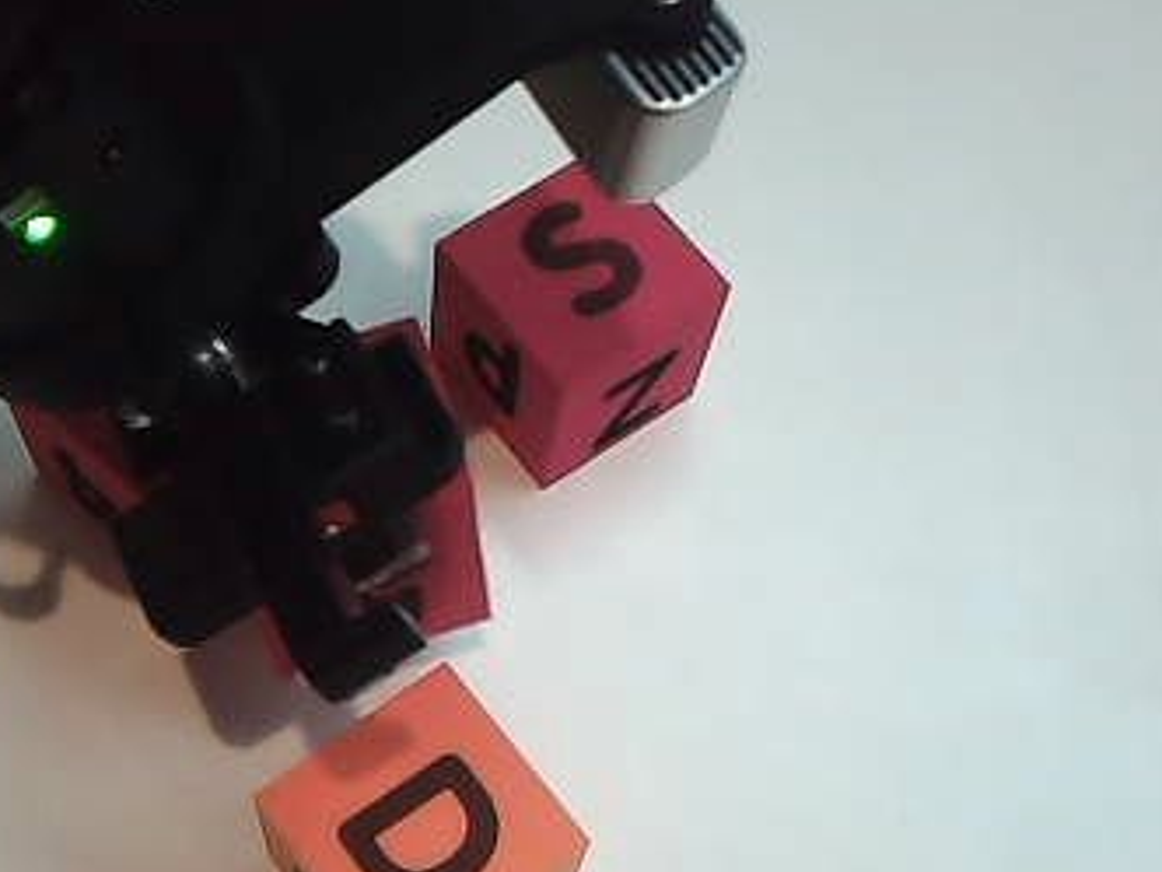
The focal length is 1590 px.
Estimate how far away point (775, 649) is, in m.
0.40
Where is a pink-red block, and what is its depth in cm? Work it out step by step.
Position in the image: (579, 306)
Endpoints: (501, 205), (646, 423)
Size in pixels = √((646 - 501)² + (423 - 205)²) = 262 px
Real size ≈ 6.7 cm
Depth = focal length · real size / size in pixels = 1590 · 6.7 / 262 = 40.7 cm
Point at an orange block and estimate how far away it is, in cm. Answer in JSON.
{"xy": [421, 835], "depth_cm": 32.8}
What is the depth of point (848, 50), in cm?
46.6
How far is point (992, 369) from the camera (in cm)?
42.8
